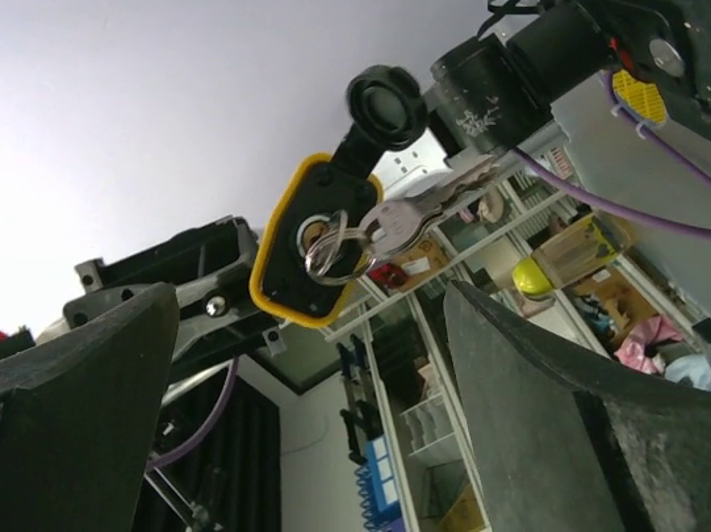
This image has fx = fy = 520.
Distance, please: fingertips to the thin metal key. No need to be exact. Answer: 0.03 meters.
